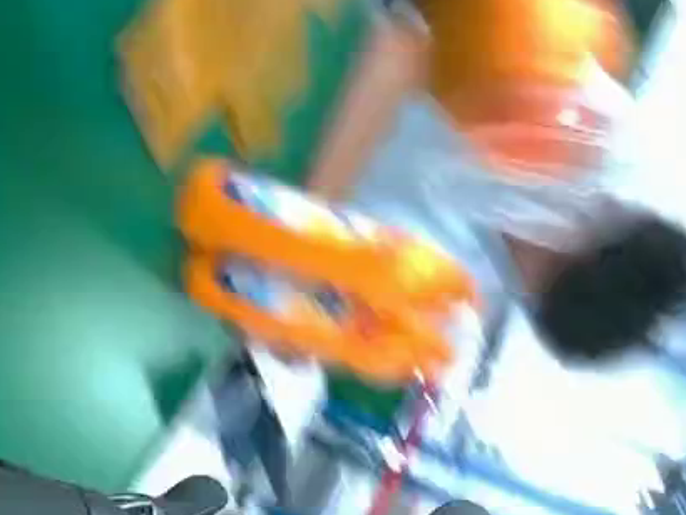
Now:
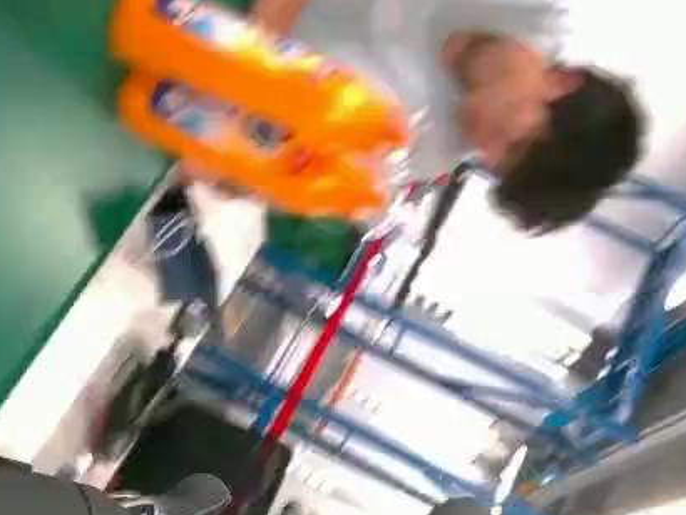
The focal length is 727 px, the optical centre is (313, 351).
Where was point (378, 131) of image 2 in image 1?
[445, 288]
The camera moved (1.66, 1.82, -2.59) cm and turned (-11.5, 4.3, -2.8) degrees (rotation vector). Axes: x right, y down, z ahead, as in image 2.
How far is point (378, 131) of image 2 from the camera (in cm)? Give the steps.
Same point in image 1: (445, 288)
Lens distortion: small
Without the rotation = (445, 288) rotated by (11.5, -4.3, 2.8) degrees = (400, 143)
Shift in x = 400 - 378 = 22 px
Pixels from centre = 400 - 313 = 87 px
Depth = (focal length * move right - pixels from centre * move ahead) / shift = (727 * 1.66 - 87 * (-2.59)) / 22 = (1206.82 - (-225.33)) / 22 = 1432.15 / 22 = 65.1 cm
